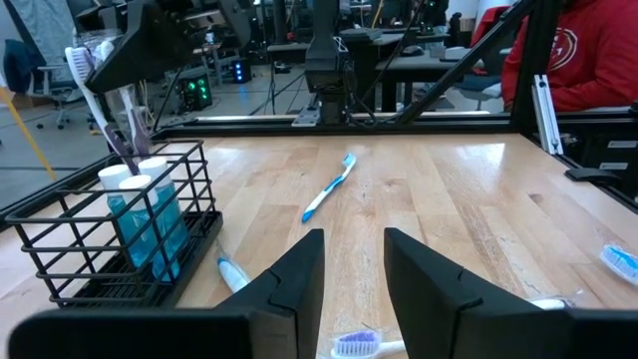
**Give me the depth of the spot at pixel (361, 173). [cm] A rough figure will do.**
Looks like 48 cm.

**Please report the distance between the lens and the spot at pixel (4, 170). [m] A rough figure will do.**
It's about 2.95 m away.

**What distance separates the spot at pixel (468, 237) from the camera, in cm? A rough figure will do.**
It's about 32 cm away.

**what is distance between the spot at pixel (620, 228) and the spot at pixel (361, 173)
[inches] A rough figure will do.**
The distance is about 12 in.

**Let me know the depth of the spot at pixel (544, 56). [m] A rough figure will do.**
Roughly 0.55 m.

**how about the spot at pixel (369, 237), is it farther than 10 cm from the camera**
yes

